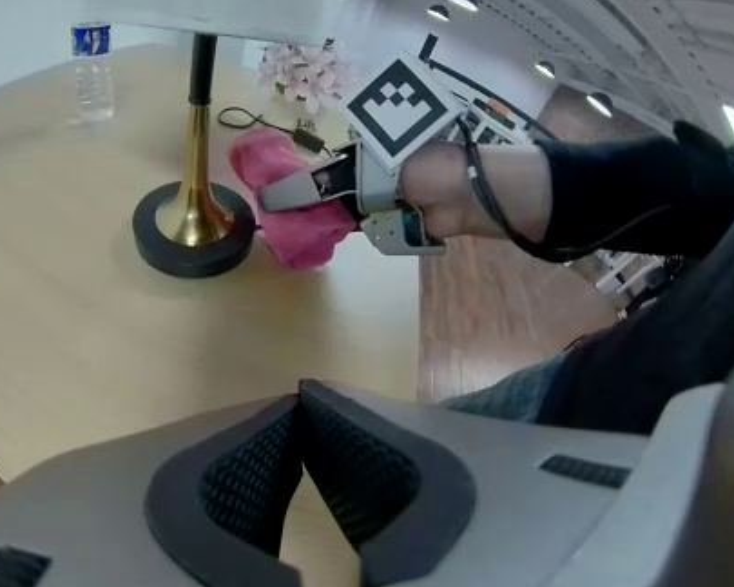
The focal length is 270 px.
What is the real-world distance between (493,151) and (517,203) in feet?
0.137

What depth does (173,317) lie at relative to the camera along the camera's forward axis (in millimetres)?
197

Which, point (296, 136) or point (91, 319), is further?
point (296, 136)

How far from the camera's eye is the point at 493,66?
12.238 feet

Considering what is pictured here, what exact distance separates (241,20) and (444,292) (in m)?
1.776

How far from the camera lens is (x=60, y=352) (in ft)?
0.426

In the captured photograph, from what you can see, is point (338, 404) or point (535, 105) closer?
point (338, 404)

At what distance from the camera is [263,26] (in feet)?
0.268

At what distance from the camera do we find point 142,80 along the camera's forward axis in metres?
0.371

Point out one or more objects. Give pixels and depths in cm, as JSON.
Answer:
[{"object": "cloth", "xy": [303, 236], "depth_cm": 25.5}, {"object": "brass stem", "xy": [194, 163], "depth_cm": 18.3}]

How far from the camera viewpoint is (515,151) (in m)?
0.183

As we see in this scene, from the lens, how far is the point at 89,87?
0.668 feet

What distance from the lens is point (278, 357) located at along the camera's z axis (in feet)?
0.756

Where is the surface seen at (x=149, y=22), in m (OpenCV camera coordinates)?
(-0.085, -0.114, 0.056)

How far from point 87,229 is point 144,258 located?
0.268 ft

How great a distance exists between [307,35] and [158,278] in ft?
0.766

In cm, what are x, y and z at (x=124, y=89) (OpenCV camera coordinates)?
(-49.5, -42.9, 32.7)
